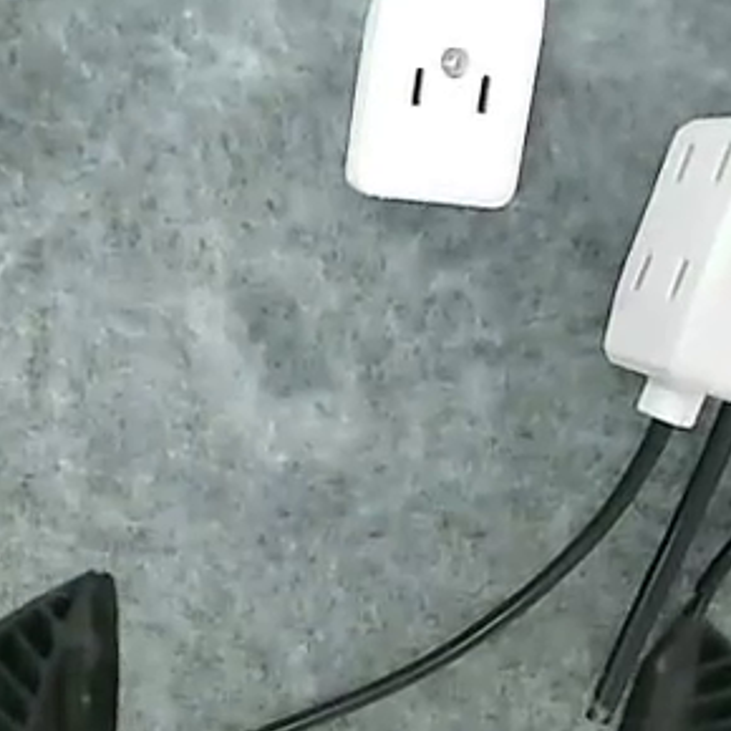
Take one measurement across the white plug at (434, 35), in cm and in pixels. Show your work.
True size ≈ 3.1 cm
Opposite edges: (365, 25), (540, 51)
Size in pixels = √((540 − 365)² + (51 − 25)²) = 177 px
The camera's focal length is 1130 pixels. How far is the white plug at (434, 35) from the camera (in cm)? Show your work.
Distance = focal length × true size ÷ size in pixels = 1130 × 3.1 ÷ 177 = 19.8 cm
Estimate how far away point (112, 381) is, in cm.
22.9
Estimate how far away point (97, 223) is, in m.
0.223
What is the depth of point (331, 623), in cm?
23.9
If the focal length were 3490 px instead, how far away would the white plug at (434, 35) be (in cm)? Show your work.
Distance = focal length × true size ÷ size in pixels = 3490 × 3.1 ÷ 177 = 61.1 cm
